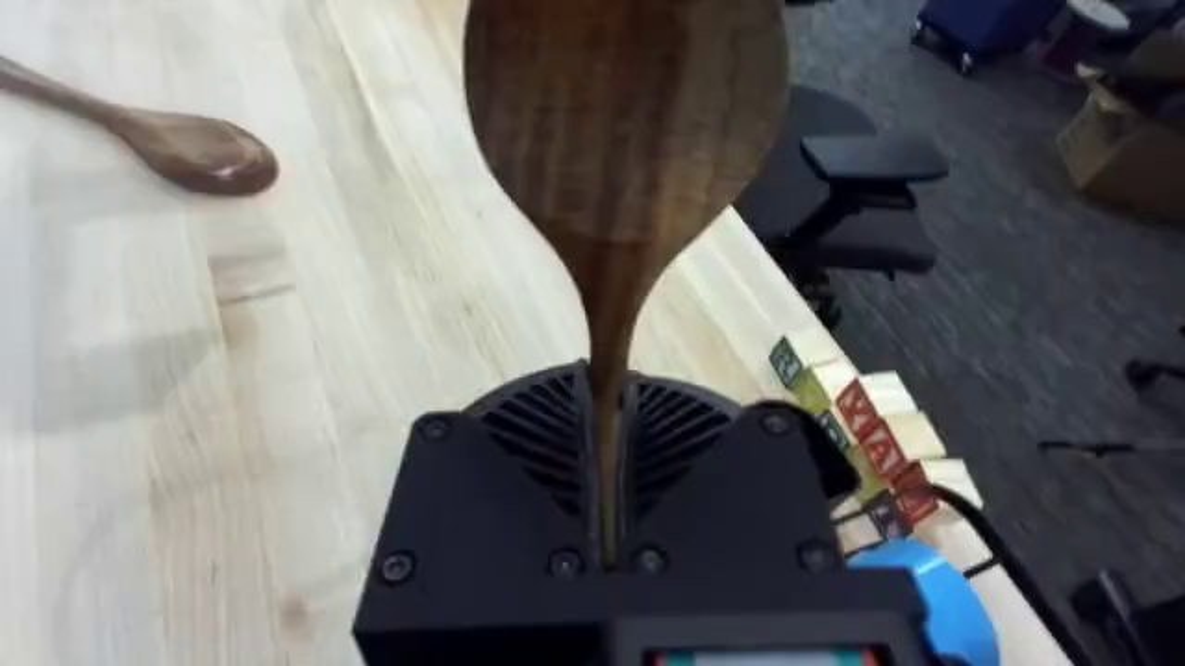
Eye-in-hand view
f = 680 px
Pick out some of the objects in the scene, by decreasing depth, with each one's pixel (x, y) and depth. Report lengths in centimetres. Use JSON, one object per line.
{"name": "cardboard box", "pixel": [1117, 154], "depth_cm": 244.5}
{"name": "black office chair", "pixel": [832, 193], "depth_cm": 100.6}
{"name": "wooden letter block", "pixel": [785, 363], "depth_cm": 47.8}
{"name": "wooden letter block", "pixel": [815, 389], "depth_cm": 45.7}
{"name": "wooden letter block", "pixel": [832, 426], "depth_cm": 44.5}
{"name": "wooden letter block", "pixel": [871, 483], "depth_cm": 42.6}
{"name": "wooden letter block", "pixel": [858, 531], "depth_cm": 42.4}
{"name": "wooden letter block", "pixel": [884, 509], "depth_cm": 41.8}
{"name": "wooden letter block", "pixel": [867, 398], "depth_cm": 41.8}
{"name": "wooden letter block", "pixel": [898, 439], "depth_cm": 40.2}
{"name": "wooden letter block", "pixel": [952, 474], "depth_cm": 39.4}
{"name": "blue round object", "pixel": [958, 624], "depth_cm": 30.0}

